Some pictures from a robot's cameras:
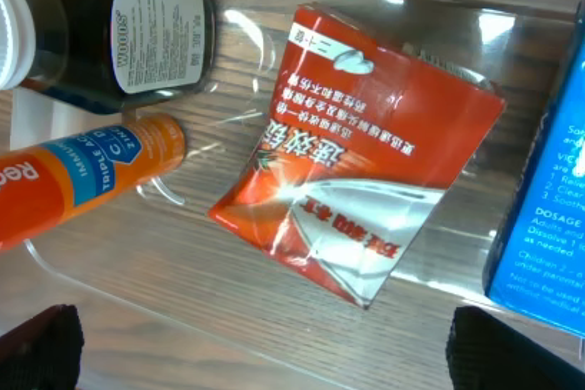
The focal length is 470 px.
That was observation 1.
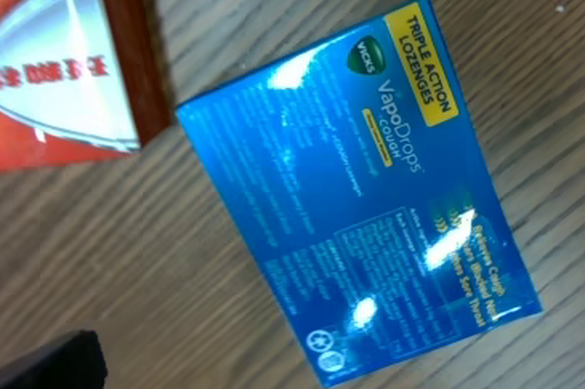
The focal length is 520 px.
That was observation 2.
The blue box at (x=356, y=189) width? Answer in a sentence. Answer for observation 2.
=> I'd estimate 8.0 cm.
